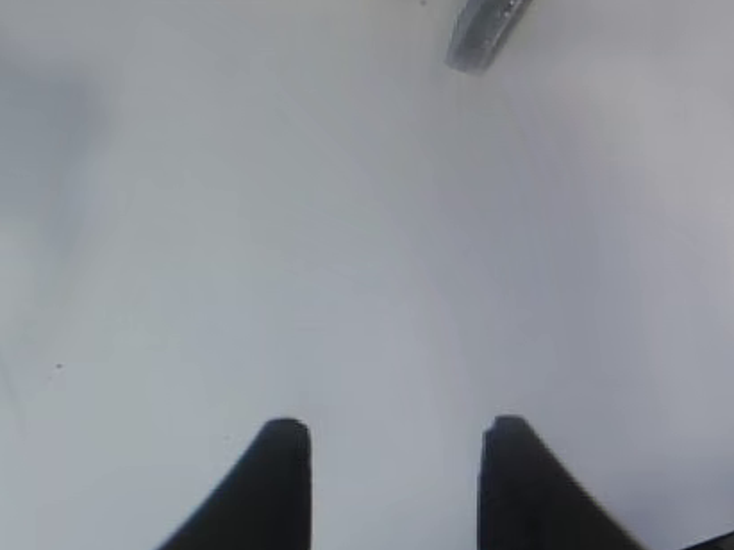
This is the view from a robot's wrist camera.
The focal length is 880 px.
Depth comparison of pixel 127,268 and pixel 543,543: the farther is pixel 127,268.
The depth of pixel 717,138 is thirteen inches.
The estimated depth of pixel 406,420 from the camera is thirteen inches.
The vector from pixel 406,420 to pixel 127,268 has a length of four inches.
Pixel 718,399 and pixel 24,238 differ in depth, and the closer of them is pixel 24,238.
